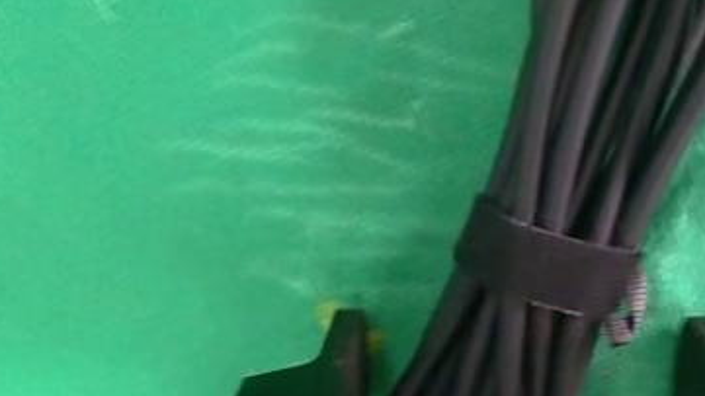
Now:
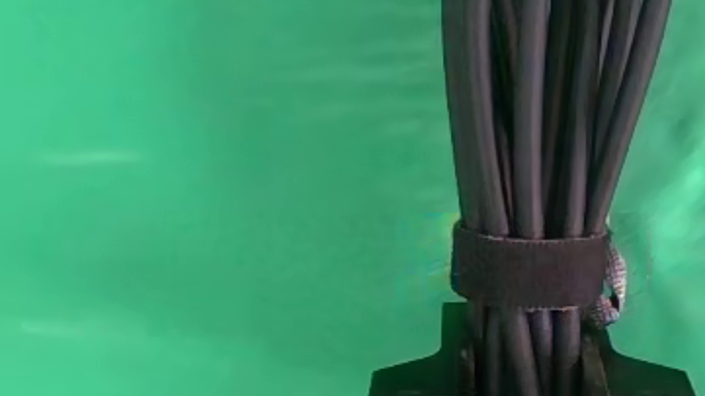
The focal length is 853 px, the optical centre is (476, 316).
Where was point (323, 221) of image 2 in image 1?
[171, 310]
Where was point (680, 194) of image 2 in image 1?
hidden
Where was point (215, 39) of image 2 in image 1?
[53, 99]
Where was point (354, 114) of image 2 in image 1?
[210, 195]
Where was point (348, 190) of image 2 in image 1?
[201, 278]
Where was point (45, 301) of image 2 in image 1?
out of view
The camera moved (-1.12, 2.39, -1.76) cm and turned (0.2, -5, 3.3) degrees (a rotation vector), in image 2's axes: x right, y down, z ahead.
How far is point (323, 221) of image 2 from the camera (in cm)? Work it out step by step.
Match in image 1: (171, 310)
Lens distortion: small
With the camera's turn undone = (171, 310) rotated by (-0.2, 5, -3.3) degrees = (253, 328)
Shift in y = 328 - 221 = 107 px
Pixels from centre = 328 - 316 = 12 px
Depth = (focal length * move down - pixels from centre * move ahead) / shift = (853 * 2.39 - 12 * (-1.76)) / 107 = (2038.67 - (-21.12)) / 107 = 2059.79 / 107 = 19.3 cm
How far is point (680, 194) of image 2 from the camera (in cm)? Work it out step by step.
Match in image 1: hidden, so can't triangulate
Estimated depth ~ 18.3 cm
